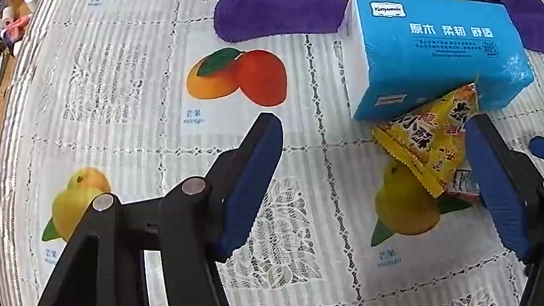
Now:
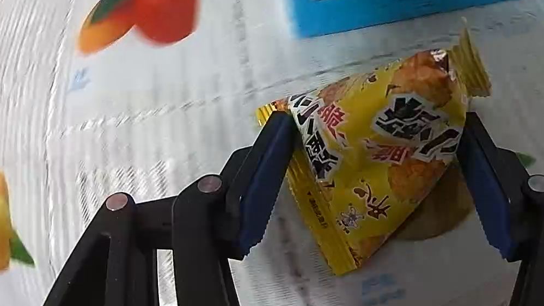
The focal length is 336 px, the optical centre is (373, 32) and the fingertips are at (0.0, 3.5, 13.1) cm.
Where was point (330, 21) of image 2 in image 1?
[377, 114]
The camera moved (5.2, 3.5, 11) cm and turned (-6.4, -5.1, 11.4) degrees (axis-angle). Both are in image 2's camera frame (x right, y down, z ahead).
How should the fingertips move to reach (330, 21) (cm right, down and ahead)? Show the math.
Same point in image 1: (377, 114)
Lens distortion: small
Corrected for the turn = (377, 114) rotated by (6.4, 5.1, -11.4) degrees = (419, 70)
Disparity in x = 419 - 330 = 89 px
Pixels from centre = 419 - 373 = 46 px
Depth = (focal length · move right - pixels from centre · move ahead) / disparity = (336 · 5.2 - 46 · 11) / 89 = (1747.2 - 506) / 89 = 1241.2 / 89 = 13.9 cm
Right of the camera = (x - centre x) · depth / focal length = (330 - 373) · 13.9 / 336 = -1.8 cm
Down from the camera = (y - centre y) · depth / focal length = (21 - 32) · 13.9 / 336 = -0.5 cm
From the fingertips = (right, down, depth) - fingertips = (-1.8, -0.5, 13.9) - (0.0, 3.5, 13.1) = (-1.8, -4.0, 0.8) cm
Between the fingers? no
